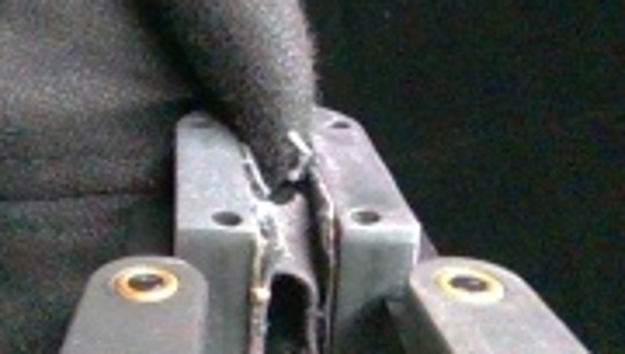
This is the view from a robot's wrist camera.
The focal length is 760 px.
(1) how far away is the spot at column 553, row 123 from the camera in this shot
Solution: about 124.3 centimetres
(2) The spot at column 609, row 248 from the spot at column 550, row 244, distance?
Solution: about 8.4 centimetres
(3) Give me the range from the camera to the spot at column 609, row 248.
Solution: about 122.2 centimetres
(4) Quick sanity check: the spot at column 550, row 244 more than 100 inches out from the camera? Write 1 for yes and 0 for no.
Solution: 0
